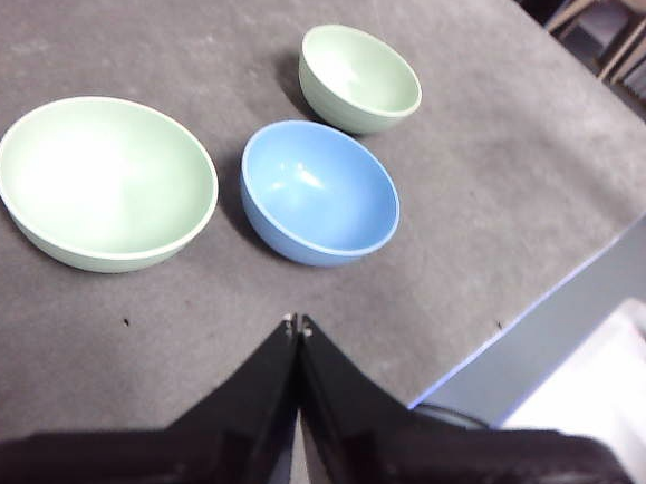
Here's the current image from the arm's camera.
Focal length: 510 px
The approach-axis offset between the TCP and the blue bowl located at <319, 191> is 13.1in.
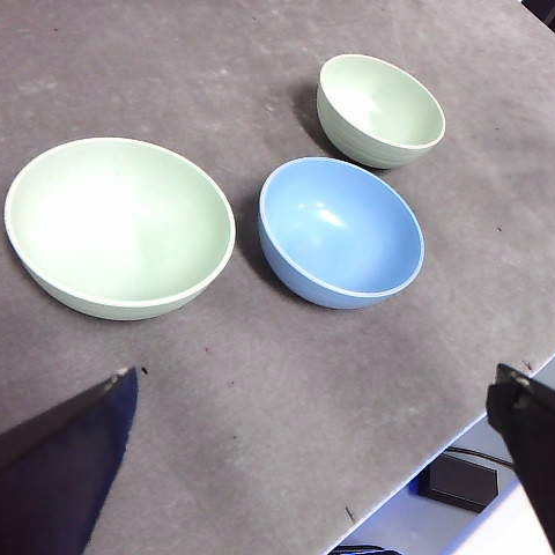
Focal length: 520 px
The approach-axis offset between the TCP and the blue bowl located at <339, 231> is 13.1in.
